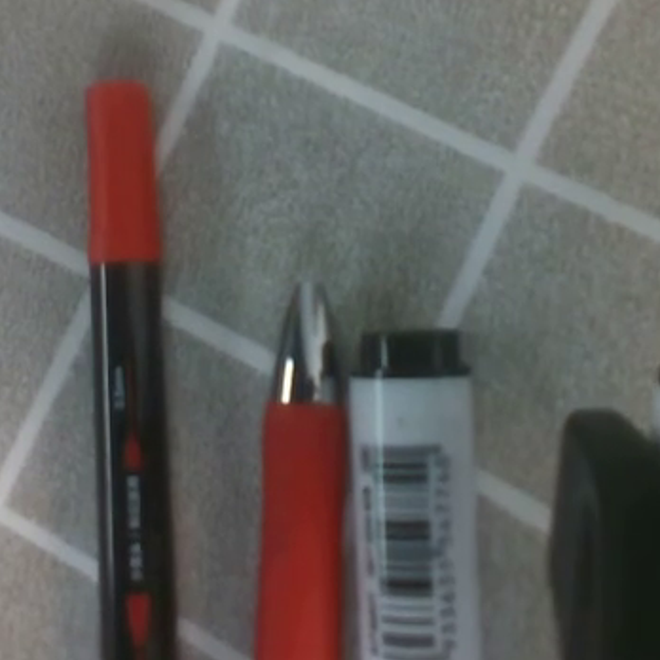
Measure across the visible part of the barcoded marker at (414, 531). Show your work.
Actual size ≈ 1.5 cm
Edge pixels: (354, 533), (475, 529)
Size in the image = sqrt((475 - 354)^2 + (533 - 529)^2) = 121 px
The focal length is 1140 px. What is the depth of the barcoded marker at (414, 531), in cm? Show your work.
Depth = focal length * actual size / size in the image = 1140 * 1.5 / 121 = 14.1 cm
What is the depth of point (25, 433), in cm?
17.4
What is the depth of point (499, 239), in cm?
15.5
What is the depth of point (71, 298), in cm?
17.2
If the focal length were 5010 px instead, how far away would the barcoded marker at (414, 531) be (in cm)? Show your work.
Depth = focal length * actual size / size in the image = 5010 * 1.5 / 121 = 62.1 cm
